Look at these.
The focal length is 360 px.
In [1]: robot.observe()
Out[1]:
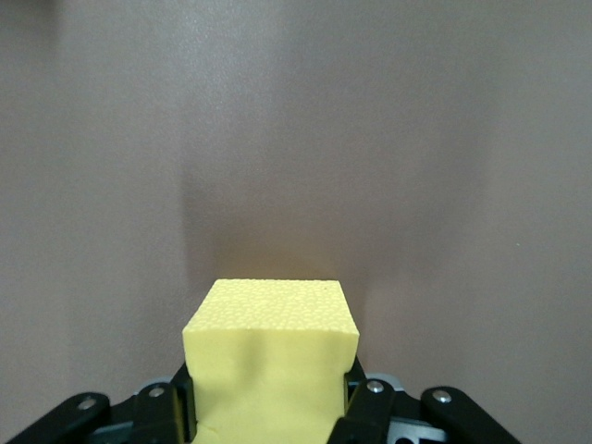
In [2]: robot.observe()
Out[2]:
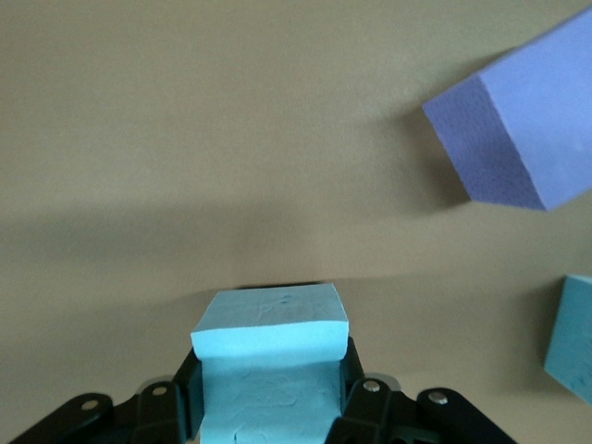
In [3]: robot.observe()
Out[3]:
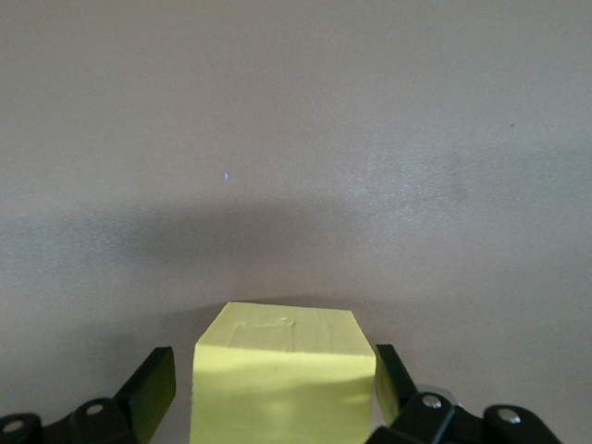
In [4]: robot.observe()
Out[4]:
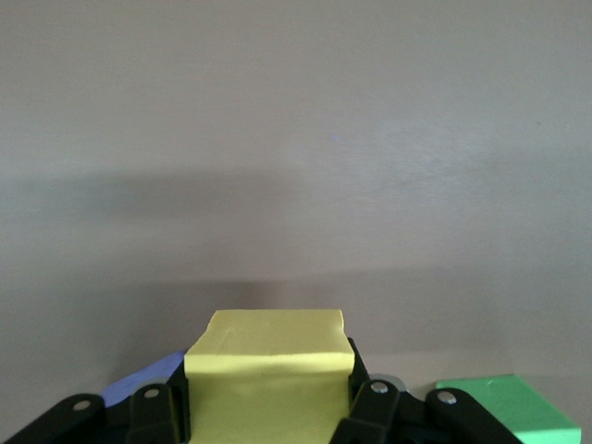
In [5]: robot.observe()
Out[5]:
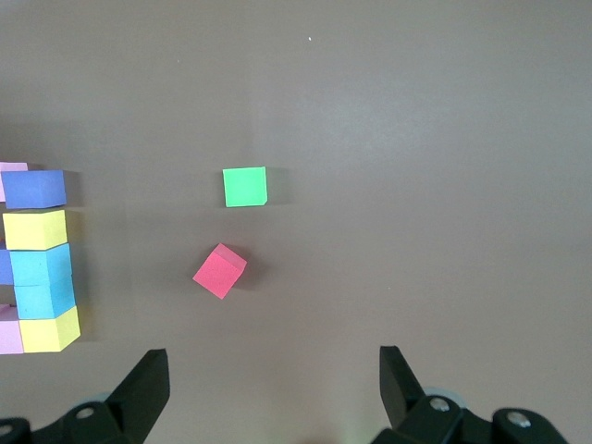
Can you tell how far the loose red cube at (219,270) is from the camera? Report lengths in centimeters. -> I'd estimate 58.6 cm.
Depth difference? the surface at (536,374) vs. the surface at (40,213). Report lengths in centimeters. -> Estimated 10.3 cm.
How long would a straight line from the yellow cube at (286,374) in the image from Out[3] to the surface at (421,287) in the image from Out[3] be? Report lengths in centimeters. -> My estimate is 9.2 cm.
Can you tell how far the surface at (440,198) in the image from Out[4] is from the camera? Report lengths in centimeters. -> I'd estimate 24.9 cm.
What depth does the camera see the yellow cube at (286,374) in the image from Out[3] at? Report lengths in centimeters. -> It's 11.8 cm away.
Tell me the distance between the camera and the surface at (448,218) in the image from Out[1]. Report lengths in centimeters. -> Looks like 17.7 cm.
